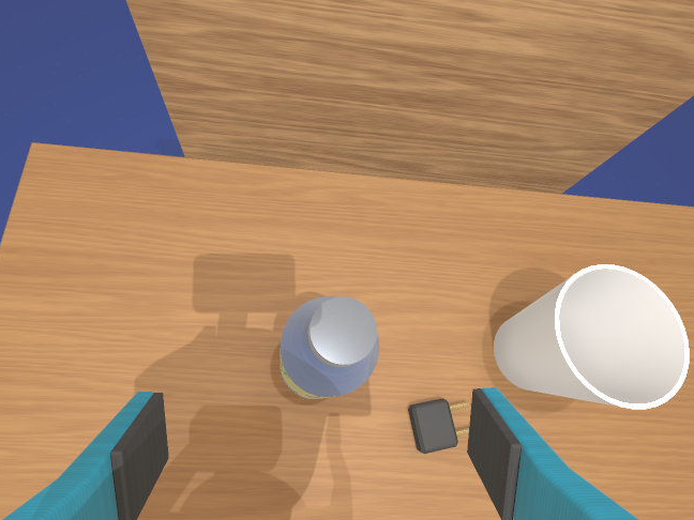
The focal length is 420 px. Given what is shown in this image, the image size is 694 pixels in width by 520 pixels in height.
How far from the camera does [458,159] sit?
0.90 meters

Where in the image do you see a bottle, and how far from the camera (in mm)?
(333, 343), 183 mm

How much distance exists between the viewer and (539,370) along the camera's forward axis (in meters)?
0.29

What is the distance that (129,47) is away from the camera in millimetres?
1328

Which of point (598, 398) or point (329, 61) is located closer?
point (598, 398)

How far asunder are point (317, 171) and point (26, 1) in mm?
1553

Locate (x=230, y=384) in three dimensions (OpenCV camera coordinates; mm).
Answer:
(-89, 95, 319)

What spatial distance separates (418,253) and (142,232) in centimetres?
23.6

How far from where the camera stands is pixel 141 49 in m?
1.33

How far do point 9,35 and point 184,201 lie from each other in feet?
4.70

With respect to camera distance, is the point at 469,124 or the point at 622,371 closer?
the point at 622,371

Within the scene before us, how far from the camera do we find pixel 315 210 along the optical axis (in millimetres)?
378

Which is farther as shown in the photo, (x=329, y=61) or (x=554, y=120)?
(x=554, y=120)

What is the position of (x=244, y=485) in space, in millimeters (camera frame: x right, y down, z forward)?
(-74, 161, 299)

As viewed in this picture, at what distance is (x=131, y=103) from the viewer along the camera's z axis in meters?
1.26

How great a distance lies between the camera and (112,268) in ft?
1.09

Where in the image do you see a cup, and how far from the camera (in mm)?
[599, 340], 331 mm

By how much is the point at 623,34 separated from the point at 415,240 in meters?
0.49

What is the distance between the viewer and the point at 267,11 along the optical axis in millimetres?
566

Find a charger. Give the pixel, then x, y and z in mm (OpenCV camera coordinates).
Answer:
(435,425), at (66, 125, 318)
